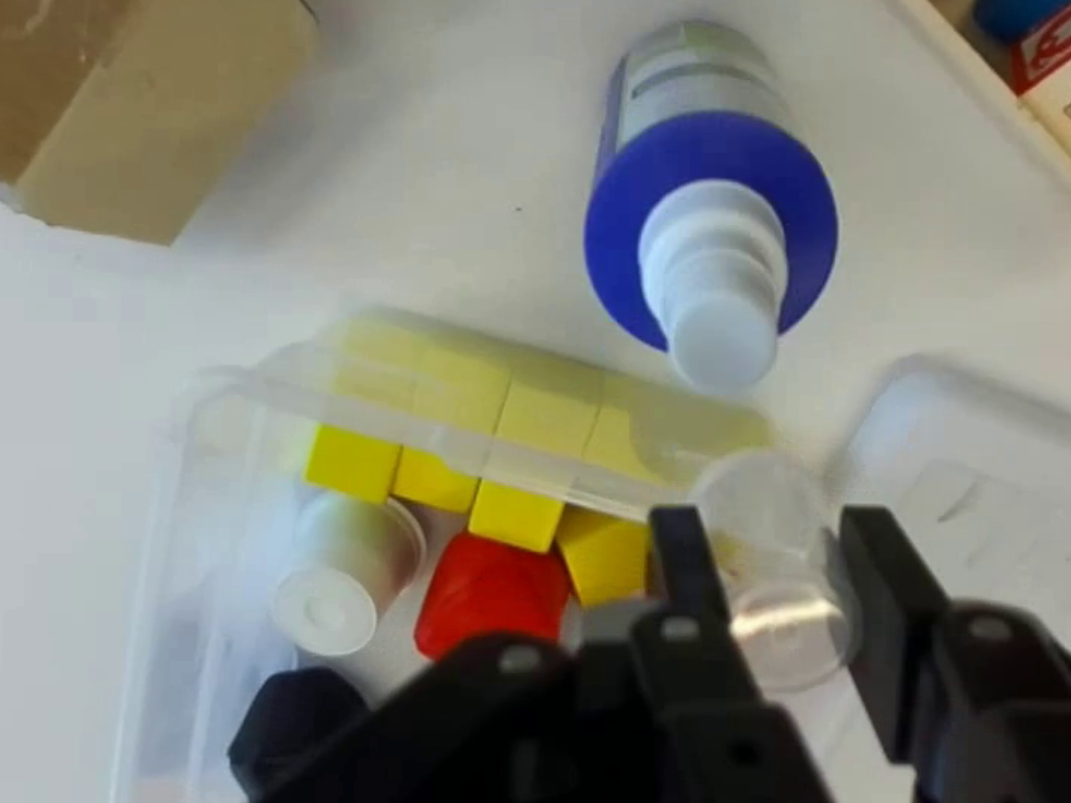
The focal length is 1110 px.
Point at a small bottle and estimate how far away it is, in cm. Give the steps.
Pixel: (714, 215)
Endpoints: (595, 186), (837, 230)
Apparent size = sqrt((837 - 595)^2 + (230 - 186)^2) = 246 px
Real size: about 4.9 cm
Distance from the camera = focal length * real size / apparent size = 1110 * 4.9 / 246 = 22.1 cm
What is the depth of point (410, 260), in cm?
37.8
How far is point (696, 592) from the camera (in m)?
0.14
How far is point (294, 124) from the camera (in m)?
0.36
